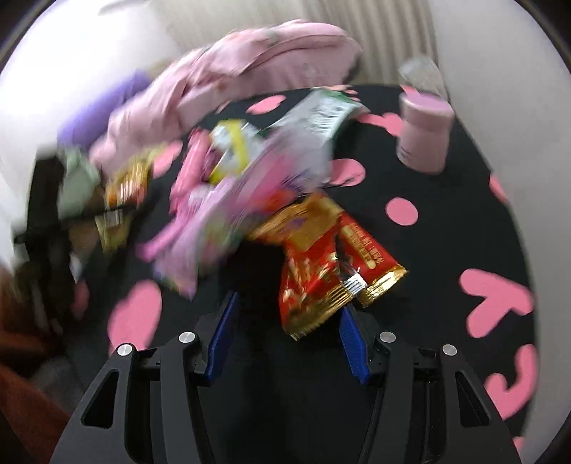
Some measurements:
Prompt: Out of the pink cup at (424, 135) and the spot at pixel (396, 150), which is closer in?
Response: pink cup at (424, 135)

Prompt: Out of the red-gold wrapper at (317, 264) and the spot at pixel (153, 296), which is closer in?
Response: red-gold wrapper at (317, 264)

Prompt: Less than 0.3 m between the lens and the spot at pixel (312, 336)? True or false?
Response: true

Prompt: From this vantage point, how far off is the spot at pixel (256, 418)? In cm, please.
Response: 9.3

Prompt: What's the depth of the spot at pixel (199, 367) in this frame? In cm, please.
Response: 6.3

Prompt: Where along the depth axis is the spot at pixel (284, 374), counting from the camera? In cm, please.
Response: 10.7

